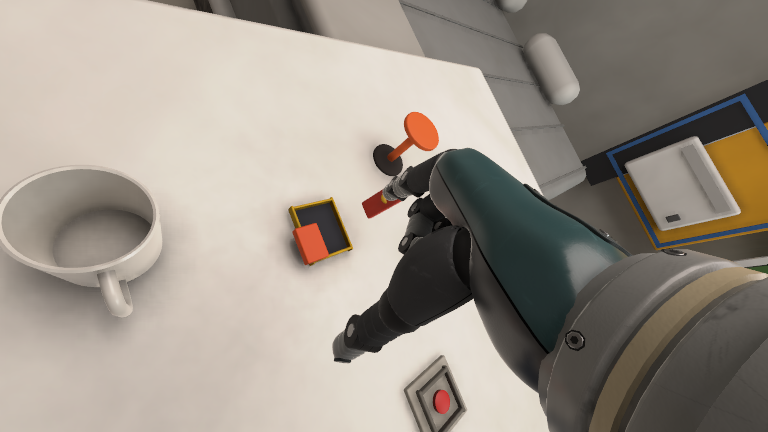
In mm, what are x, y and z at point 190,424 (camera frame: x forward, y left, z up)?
(282, 197, -212)

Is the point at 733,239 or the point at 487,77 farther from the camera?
the point at 733,239

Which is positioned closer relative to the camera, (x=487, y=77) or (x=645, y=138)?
(x=487, y=77)

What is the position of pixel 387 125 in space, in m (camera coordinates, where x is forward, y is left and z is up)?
(0.608, -0.008, 0.199)

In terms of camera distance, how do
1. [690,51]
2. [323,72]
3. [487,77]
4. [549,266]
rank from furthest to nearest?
[690,51] → [487,77] → [323,72] → [549,266]

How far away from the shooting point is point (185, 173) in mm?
355

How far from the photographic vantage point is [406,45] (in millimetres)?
881

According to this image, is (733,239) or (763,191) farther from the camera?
(733,239)

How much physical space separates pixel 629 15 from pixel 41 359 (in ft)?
9.632

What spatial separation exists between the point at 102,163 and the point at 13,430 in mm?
249

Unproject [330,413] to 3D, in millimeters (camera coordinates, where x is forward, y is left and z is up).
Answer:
(357, 69, -255)

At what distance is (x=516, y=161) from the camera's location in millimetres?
911

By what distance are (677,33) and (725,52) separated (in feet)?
0.887

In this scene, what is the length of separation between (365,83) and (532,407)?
771 mm

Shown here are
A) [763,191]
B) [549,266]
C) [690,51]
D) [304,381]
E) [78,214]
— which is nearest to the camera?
[549,266]

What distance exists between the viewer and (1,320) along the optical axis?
0.782ft

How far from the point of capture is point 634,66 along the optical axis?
190.1 centimetres

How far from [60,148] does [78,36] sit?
0.514 ft

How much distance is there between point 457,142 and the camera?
74.6 centimetres

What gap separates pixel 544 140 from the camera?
1462mm

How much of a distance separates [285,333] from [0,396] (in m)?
0.228

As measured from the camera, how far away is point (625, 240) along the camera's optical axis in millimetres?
2160

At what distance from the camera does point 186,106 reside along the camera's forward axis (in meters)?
0.383
